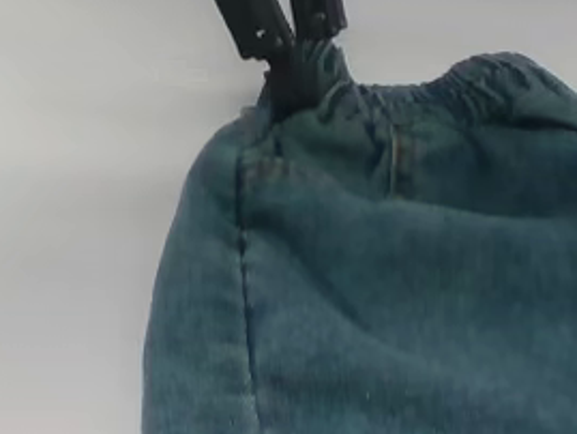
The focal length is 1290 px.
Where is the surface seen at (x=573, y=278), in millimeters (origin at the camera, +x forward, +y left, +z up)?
(463, -100, -21)

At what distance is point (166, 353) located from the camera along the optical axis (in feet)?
1.30

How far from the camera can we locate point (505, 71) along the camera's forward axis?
1.790 feet

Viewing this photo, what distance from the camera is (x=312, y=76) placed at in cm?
53.3

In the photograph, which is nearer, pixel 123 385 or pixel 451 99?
pixel 123 385

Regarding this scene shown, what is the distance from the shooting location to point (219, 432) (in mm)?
368

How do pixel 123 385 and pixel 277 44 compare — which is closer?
pixel 123 385

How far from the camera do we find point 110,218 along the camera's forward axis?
466mm

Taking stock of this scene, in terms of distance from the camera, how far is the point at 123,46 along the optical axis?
1.978ft

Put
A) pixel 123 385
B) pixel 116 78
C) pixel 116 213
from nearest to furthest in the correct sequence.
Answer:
1. pixel 123 385
2. pixel 116 213
3. pixel 116 78

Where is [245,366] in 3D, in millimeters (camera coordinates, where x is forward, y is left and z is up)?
(397, 13, -45)

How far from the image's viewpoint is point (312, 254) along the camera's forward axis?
45.6cm

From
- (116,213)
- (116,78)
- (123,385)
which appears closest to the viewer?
(123,385)

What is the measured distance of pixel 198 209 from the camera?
46.8cm

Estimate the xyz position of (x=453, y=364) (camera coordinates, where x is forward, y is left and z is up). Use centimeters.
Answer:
(41.4, -5.2, -4.6)

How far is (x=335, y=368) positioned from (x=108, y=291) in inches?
3.15

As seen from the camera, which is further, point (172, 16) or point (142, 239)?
point (172, 16)

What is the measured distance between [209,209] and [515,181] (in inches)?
4.95

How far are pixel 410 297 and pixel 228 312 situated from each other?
66 mm

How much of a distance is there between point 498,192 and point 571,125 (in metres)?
0.04

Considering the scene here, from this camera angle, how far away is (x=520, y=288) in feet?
1.49

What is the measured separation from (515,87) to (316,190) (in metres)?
0.10
